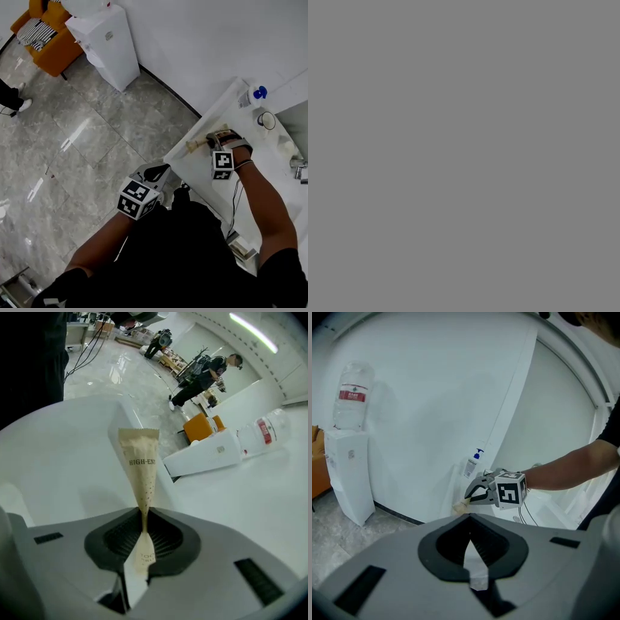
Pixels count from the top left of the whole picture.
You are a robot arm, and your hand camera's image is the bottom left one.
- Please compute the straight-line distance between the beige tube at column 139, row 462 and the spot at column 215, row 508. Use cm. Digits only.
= 51.4
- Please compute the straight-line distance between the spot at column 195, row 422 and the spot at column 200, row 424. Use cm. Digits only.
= 8.1
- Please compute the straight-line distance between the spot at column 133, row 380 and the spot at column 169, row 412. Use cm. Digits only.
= 98.5
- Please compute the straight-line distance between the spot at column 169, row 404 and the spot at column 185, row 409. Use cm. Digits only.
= 62.6
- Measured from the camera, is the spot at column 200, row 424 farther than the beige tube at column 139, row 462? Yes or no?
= yes
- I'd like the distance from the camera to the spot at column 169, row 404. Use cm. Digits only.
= 173.7
